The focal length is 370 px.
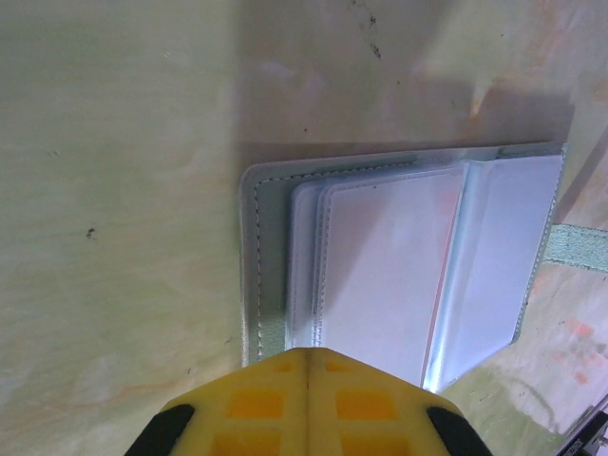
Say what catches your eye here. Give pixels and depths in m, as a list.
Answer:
- card holder (399, 257): 0.112 m

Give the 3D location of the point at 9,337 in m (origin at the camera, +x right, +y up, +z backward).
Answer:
(-0.054, -0.020, -0.068)

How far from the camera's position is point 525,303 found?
188 millimetres

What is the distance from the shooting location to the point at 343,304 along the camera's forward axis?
0.103 metres

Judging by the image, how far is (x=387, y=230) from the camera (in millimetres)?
105

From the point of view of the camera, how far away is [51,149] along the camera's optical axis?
0.206 ft

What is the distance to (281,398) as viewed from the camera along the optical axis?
0.224ft

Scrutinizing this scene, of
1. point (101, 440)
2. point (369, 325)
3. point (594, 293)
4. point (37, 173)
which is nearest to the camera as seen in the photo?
point (37, 173)

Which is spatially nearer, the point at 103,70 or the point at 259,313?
the point at 103,70

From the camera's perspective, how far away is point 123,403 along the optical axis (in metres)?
0.085

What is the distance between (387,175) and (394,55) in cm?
3.2

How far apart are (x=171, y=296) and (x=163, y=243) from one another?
0.043ft

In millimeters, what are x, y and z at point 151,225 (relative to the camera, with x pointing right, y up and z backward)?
(-31, 0, -76)

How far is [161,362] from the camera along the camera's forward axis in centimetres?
8.7

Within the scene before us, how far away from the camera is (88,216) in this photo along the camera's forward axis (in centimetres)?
6.9

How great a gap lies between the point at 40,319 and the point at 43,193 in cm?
2.4

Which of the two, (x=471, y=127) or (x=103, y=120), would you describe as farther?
(x=471, y=127)

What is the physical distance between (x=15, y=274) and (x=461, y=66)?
12.6 centimetres
